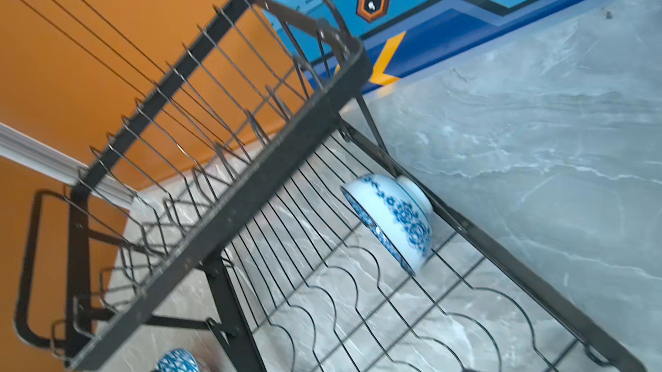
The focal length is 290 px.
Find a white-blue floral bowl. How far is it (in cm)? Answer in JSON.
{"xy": [392, 205], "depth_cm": 26.2}
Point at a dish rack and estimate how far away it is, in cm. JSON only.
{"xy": [348, 341], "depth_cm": 35.2}
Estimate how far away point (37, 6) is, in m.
0.405
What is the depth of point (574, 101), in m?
0.324
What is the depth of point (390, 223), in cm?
25.8
